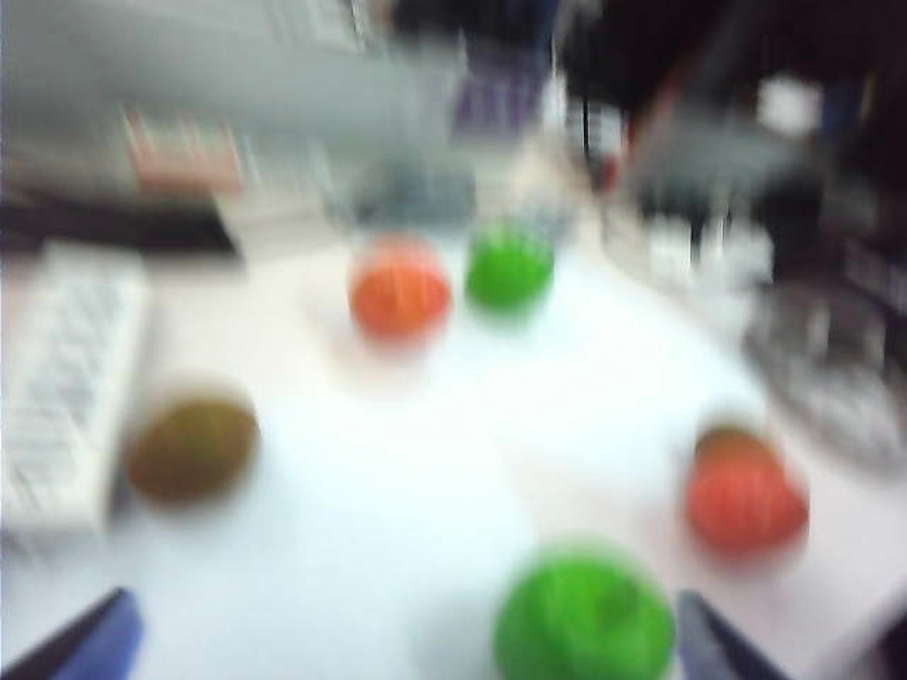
Prompt: Quick one: fingertip distance to the kiwi @ column 193, row 452 in cm?
Response: 24.6 cm.

